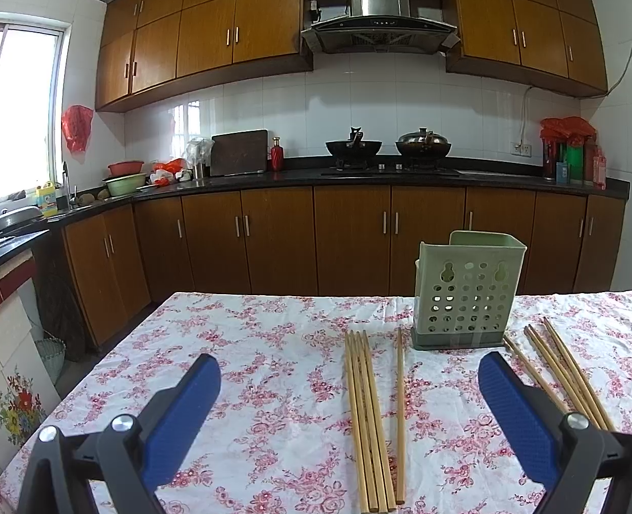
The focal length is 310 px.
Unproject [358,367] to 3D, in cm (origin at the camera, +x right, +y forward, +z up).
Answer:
(4.8, 34.3, -12.7)

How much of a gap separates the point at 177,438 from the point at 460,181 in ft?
4.999

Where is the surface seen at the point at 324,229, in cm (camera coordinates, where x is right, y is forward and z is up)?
(4.0, 152.4, 13.3)

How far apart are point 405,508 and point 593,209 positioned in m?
1.877

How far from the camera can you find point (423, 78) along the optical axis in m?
1.689

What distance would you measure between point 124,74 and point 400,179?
1970mm

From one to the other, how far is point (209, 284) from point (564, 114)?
8.730 feet

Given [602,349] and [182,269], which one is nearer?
[602,349]

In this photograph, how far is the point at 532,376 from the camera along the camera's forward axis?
0.913 feet

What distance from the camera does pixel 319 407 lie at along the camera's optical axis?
0.284 meters

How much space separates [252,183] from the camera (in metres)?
1.516

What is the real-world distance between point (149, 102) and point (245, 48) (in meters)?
1.005

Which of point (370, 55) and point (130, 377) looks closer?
point (130, 377)

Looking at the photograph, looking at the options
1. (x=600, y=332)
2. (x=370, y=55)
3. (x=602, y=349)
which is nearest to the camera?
(x=602, y=349)

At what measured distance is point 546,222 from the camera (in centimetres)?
131.4

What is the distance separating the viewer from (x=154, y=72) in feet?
5.148

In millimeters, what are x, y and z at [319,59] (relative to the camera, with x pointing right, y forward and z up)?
(-10, 1757, 1290)

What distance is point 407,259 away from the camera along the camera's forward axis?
150.4 cm

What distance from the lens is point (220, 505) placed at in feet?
0.581

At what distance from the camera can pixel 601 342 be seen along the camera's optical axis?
11.98 inches

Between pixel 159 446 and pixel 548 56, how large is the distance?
7.154 ft

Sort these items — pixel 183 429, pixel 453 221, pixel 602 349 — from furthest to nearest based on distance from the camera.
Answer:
pixel 453 221 > pixel 602 349 > pixel 183 429

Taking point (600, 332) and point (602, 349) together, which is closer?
point (602, 349)
